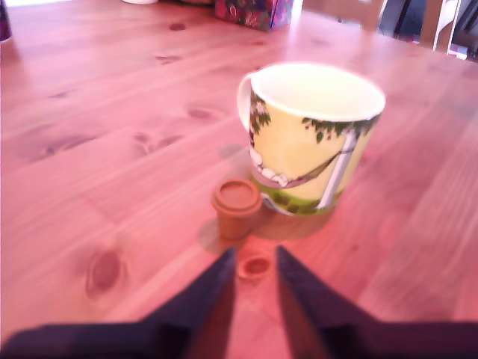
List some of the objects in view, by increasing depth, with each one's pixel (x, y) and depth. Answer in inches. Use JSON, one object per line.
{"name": "yellow mug", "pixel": [309, 126], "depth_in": 7.3}
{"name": "small terracotta pot", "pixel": [236, 202], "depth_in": 7.8}
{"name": "wooden chair", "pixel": [440, 18], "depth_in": 26.5}

